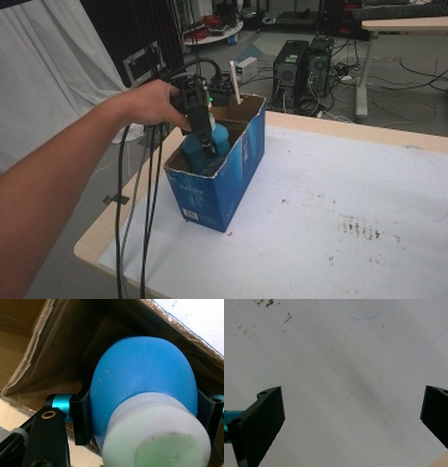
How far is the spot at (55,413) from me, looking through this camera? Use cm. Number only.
7.5
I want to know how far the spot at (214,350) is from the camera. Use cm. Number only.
7.9
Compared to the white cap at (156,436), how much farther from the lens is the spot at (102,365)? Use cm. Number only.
4.0
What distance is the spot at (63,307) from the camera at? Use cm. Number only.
9.6
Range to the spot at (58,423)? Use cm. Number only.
6.8
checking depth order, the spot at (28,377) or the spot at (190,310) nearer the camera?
spot at (28,377)
